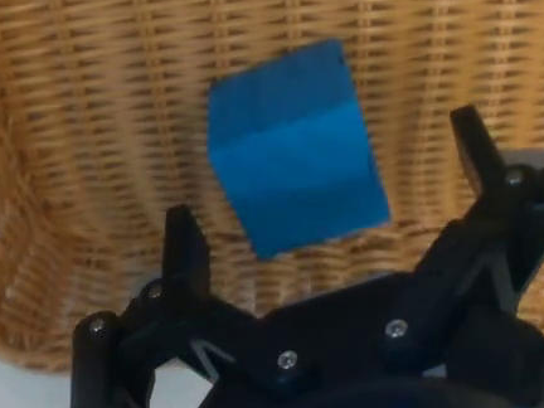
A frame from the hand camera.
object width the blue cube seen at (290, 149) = 4.9 cm
